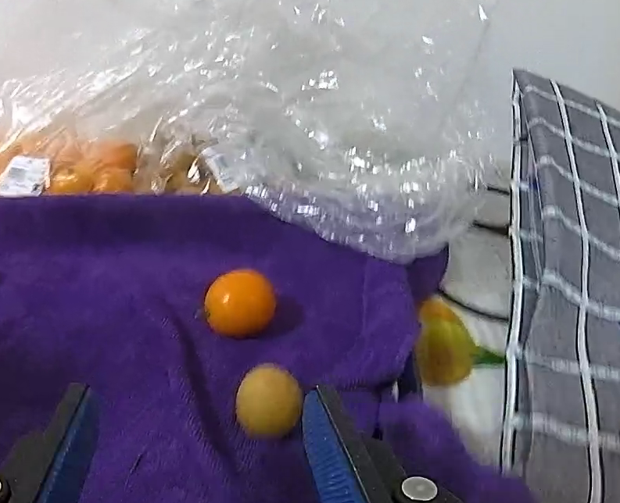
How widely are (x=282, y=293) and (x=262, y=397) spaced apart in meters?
0.090

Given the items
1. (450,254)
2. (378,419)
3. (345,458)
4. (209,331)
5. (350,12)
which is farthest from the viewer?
(450,254)

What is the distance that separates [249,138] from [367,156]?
0.244 feet

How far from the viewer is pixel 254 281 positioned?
22.5 centimetres

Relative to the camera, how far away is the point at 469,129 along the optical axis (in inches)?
10.42

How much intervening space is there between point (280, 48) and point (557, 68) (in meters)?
0.308

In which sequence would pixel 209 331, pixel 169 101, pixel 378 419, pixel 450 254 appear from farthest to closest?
pixel 169 101 → pixel 450 254 → pixel 209 331 → pixel 378 419

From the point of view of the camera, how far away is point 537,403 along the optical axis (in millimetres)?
178

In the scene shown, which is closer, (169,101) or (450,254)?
(450,254)

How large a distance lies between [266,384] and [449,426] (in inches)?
2.78

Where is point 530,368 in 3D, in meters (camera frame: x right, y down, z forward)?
(0.102, 0.050, 0.198)

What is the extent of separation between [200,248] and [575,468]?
228 mm

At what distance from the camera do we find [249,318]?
220 mm

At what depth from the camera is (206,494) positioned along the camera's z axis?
0.157m

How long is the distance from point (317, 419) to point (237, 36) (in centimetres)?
29.2

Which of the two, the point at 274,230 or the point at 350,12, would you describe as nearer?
the point at 350,12

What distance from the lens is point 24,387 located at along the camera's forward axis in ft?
0.622

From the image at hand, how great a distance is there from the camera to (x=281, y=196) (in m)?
0.275

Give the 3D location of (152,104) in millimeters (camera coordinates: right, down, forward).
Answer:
(-121, -119, 358)

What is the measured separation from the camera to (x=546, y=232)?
0.238 metres

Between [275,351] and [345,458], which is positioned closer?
[345,458]

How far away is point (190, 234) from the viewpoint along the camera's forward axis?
28.1 centimetres

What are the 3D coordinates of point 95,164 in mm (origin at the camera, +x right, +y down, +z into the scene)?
(-161, -69, 338)
